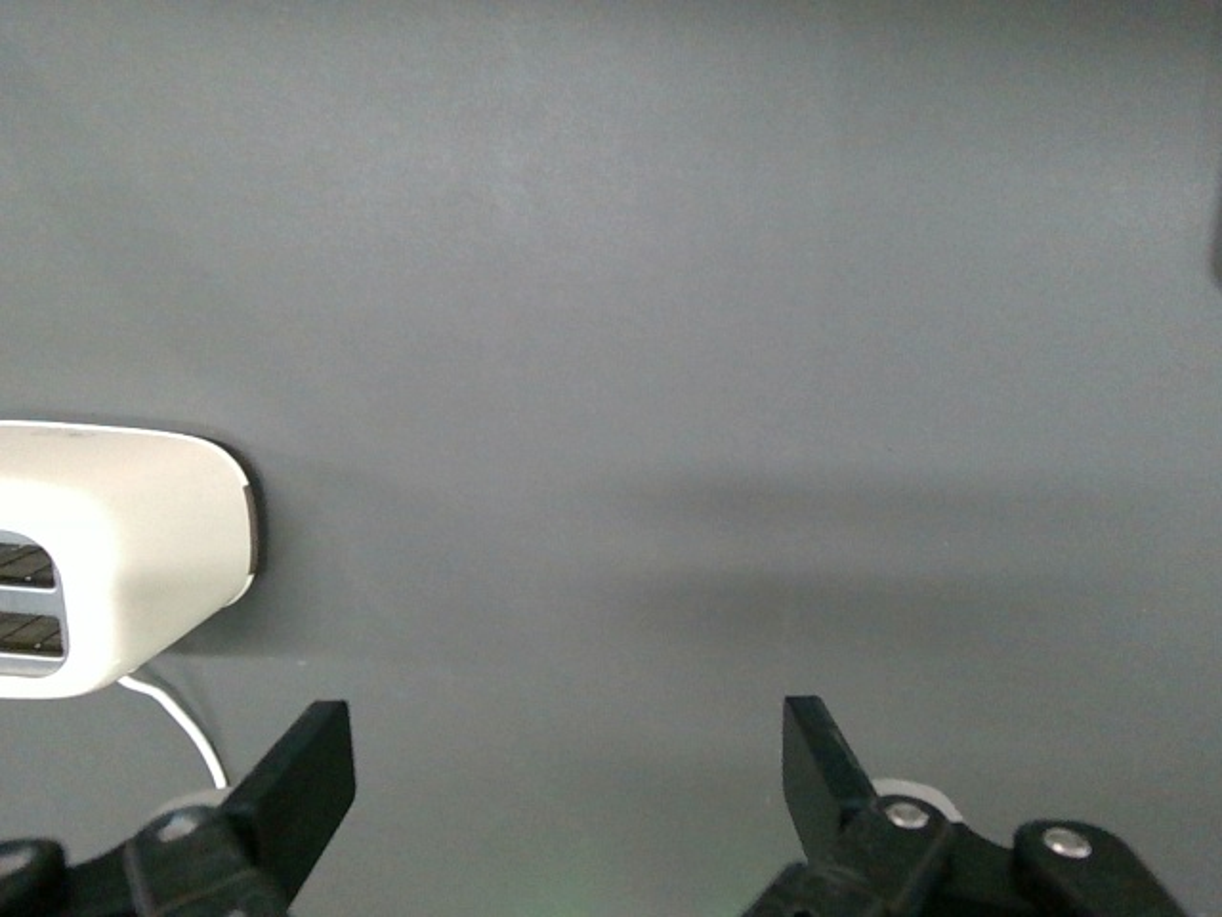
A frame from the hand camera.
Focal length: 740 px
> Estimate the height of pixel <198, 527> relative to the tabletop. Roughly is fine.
77 millimeters
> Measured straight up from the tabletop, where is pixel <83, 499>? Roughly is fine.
147 millimeters
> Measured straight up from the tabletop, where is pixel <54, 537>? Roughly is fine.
164 millimeters
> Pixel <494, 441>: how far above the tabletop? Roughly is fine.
0 millimeters
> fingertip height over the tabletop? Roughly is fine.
376 millimeters
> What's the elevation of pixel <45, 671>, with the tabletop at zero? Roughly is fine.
157 millimeters
